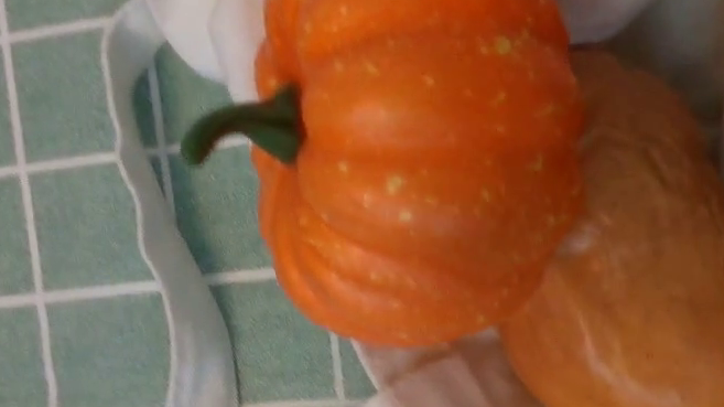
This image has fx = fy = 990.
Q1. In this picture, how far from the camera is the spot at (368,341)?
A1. I'd estimate 204mm.

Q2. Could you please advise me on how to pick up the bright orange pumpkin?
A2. Please grip it gently around its rounded body rather than pulling on the stem.

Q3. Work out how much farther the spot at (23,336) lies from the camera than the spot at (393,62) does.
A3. 149mm.

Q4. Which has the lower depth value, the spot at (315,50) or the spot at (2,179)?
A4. The nearer one is the spot at (315,50).

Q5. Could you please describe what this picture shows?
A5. A bright orange pumpkin with a green stem rests beside a duller orange, rounded object on whitish fabric, over a green surface with a white grid pattern.

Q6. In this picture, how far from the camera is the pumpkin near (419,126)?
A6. Depth: 175mm.

